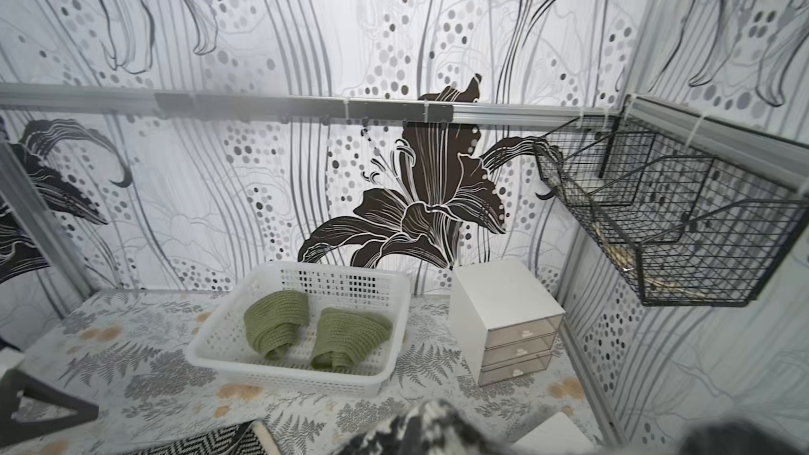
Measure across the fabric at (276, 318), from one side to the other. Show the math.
Actual size: about 10.9 cm
Edges: (257, 301), (298, 338)
Size in pixels = sqrt((298 - 257)^2 + (338 - 301)^2) = 55 px
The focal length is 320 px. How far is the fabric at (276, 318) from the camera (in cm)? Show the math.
Depth = focal length * actual size / size in pixels = 320 * 10.9 / 55 = 63.4 cm
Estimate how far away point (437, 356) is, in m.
0.661
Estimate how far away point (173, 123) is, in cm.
62.7
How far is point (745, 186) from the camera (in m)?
0.365
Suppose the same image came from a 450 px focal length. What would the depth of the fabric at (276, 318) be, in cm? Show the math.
Depth = focal length * actual size / size in pixels = 450 * 10.9 / 55 = 89.2 cm
